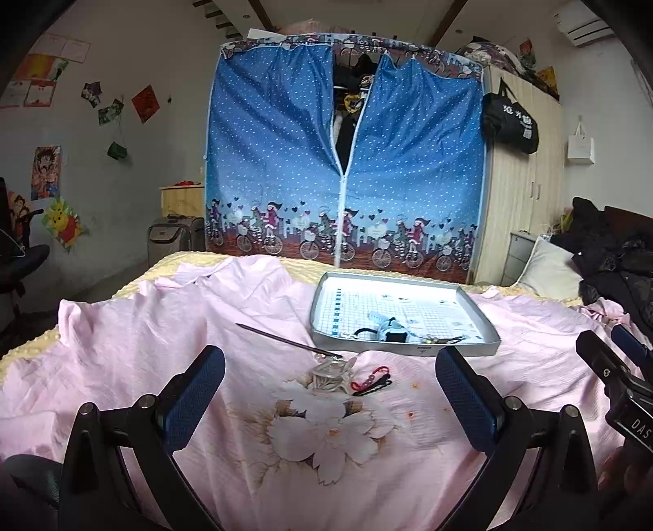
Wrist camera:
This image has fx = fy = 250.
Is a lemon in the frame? no
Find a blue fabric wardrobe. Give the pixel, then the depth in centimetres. <343, 175>, 113.8 centimetres
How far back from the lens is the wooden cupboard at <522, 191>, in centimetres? 110.9 centimetres
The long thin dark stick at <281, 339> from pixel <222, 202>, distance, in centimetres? 110.7 centimetres
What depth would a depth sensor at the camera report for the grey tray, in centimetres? 43.5 centimetres
